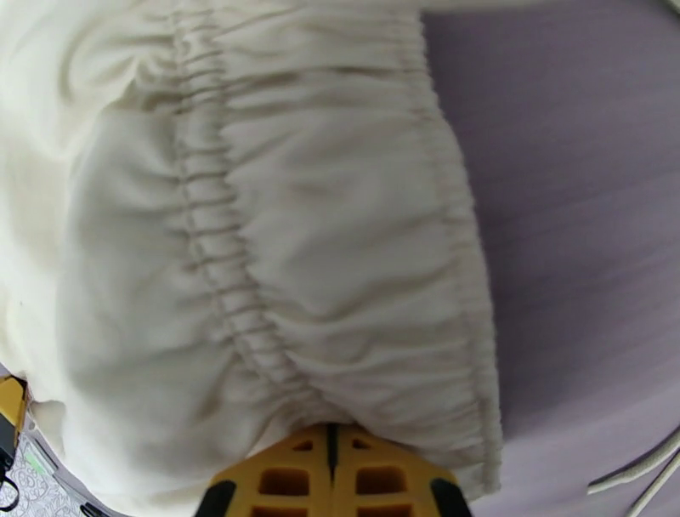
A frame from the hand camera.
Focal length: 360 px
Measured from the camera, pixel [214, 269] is 7.7 cm away.
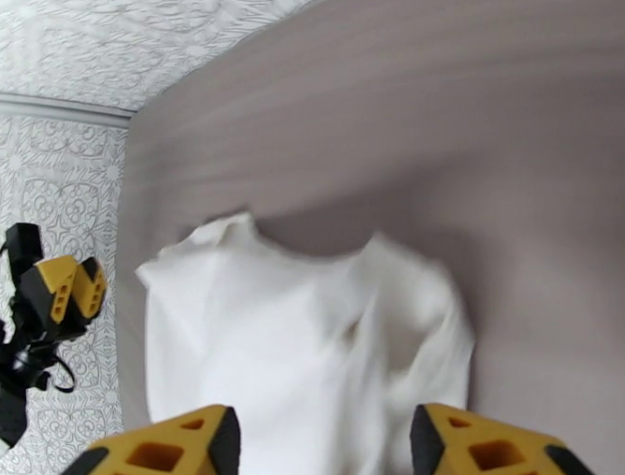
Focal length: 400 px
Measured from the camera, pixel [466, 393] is 14.5 cm away.
